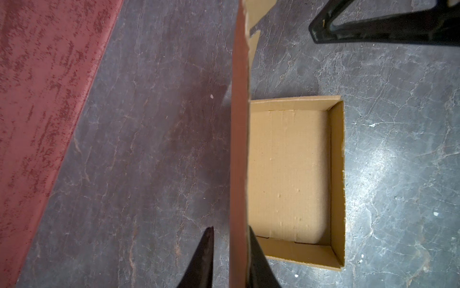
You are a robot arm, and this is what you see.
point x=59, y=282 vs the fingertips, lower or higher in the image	Lower
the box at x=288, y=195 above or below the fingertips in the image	Above
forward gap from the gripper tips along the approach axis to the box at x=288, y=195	126 mm
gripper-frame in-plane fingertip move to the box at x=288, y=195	Right: 95 mm, down: 91 mm
